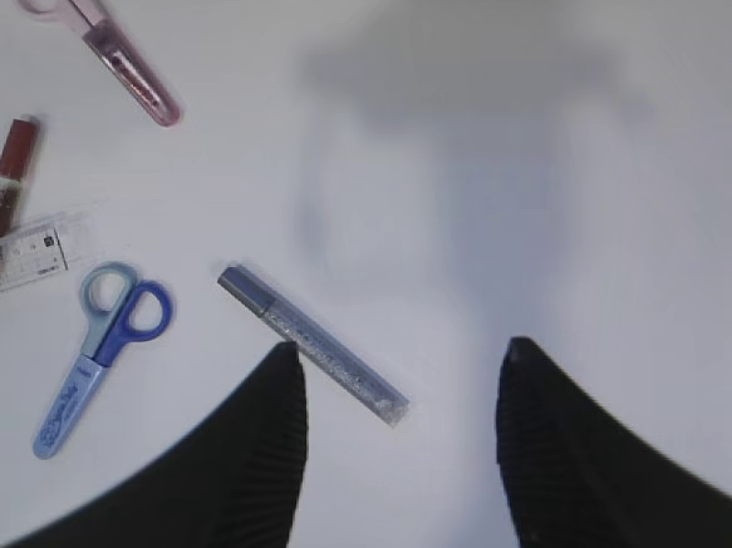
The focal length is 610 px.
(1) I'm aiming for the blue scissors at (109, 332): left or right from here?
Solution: Left
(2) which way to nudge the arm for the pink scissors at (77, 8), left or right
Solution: Left
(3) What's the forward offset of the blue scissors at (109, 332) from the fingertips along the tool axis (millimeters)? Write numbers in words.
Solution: Two hundred six millimetres
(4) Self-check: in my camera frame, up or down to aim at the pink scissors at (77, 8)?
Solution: Up
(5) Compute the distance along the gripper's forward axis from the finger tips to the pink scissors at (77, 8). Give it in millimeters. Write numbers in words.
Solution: Two hundred eighty-one millimetres
